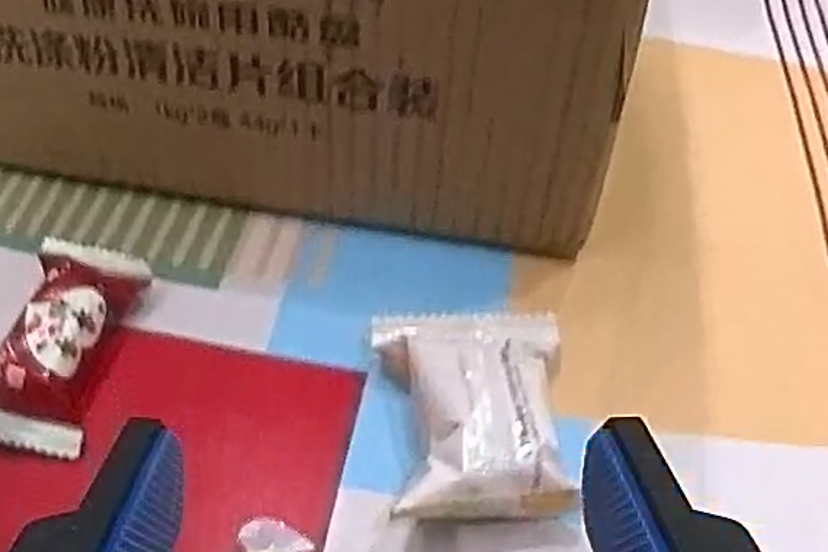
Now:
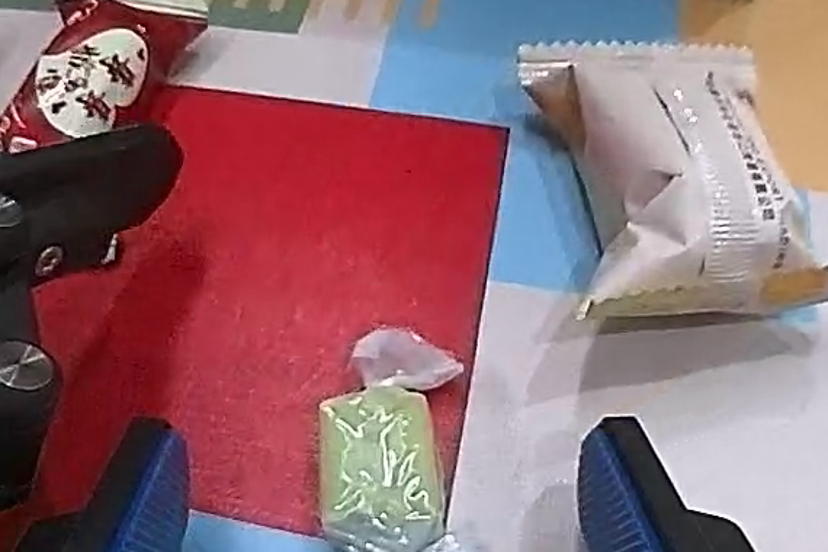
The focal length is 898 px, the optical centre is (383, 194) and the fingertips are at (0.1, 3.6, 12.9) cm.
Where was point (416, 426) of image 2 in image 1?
out of view
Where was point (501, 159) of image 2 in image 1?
[358, 396]
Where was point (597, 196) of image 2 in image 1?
[418, 430]
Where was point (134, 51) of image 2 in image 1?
[96, 306]
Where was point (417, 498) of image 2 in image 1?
out of view
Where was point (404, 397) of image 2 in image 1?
out of view
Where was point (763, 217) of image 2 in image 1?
[523, 454]
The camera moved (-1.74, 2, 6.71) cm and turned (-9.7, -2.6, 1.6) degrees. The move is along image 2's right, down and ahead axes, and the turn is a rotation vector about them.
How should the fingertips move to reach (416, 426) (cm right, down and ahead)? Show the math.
In image 1: out of view, so can't triangulate
Depth by eye ≈ 13.0 cm
Right of the camera = (x − centre x) × depth / focal length = (416 − 383) × 13.0 / 898 = 0.5 cm
Down from the camera = (y − centre y) × depth / focal length = (426 − 194) × 13.0 / 898 = 3.4 cm
From the fingertips = (right, down, depth) − fingertips = (0.5, 3.4, 13.0) − (0.1, 3.6, 12.9) = (0.4, -0.2, 0.1) cm
Between the fingers? yes
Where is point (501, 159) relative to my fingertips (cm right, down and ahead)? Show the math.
In image 1: (358, 396)
Lens distortion: small
With the camera's turn undone = (358, 396) rotated by (9.7, 2.6, -1.6) degrees = (402, 241)
Shift in x = 402 − 501 = -99 px
Pixels from centre = 402 − 383 = 19 px
Depth = (focal length × move right − pixels from centre × move ahead) / shift = (898 × (-1.74) − 19 × 6.71) / (-99) = (-1562.52 − 127.49) / (-99) = -1690.01 / (-99) = 17.1 cm
Right of the camera = (x − centre x) × depth / focal length = (501 − 383) × 17.1 / 898 = 2.2 cm
Down from the camera = (y − centre y) × depth / focal length = (159 − 194) × 17.1 / 898 = -0.7 cm
From the fingertips = (right, down, depth) − fingertips = (2.2, -0.7, 17.1) − (0.1, 3.6, 12.9) = (2.1, -4.3, 4.2) cm
Between the fingers? no
